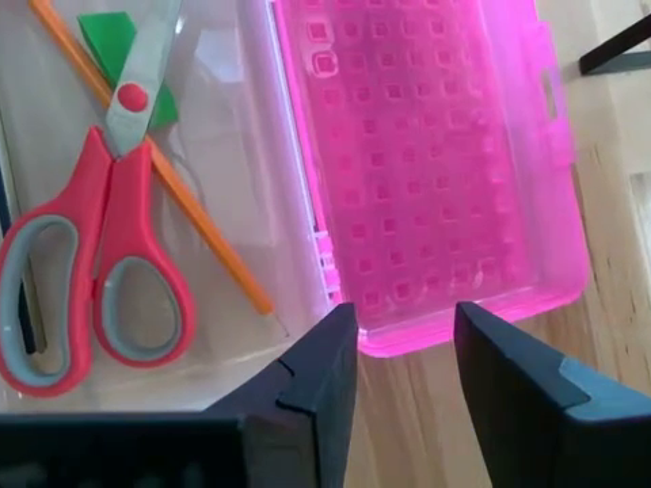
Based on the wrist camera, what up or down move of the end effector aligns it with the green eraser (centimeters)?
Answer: Up: 7.7 cm
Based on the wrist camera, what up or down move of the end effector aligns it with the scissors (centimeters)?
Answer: Up: 1.0 cm
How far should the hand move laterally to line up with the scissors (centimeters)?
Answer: Left: 11.4 cm
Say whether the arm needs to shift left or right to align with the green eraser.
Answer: Left
